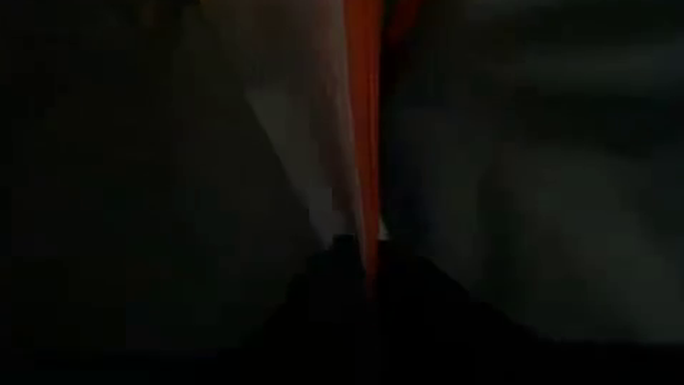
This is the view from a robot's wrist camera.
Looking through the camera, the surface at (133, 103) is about 0.185 meters away.
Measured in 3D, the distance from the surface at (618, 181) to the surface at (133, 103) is 0.179 meters.
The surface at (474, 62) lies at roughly 0.170 meters from the camera.
